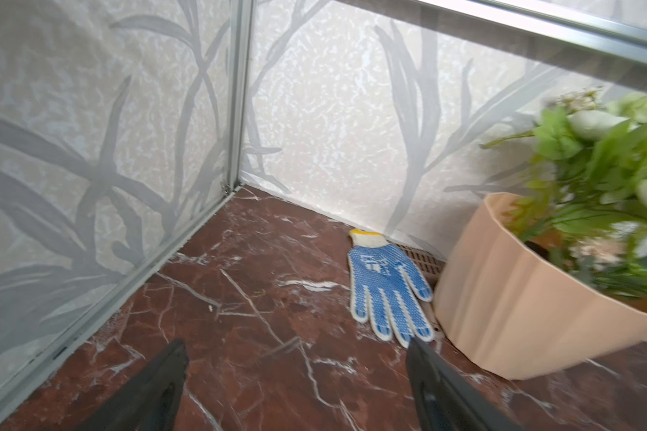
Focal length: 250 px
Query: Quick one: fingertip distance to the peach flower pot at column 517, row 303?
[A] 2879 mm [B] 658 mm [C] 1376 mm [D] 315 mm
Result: D
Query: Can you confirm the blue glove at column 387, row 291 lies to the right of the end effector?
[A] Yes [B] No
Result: A
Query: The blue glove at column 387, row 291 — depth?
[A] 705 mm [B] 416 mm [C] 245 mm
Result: B
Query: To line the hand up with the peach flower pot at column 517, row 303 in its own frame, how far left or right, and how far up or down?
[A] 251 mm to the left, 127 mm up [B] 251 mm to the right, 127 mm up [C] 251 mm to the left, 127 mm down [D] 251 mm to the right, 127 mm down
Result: D
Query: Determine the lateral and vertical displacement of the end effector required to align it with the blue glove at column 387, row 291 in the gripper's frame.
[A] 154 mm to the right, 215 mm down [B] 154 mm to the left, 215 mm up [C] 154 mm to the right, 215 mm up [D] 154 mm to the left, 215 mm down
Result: A
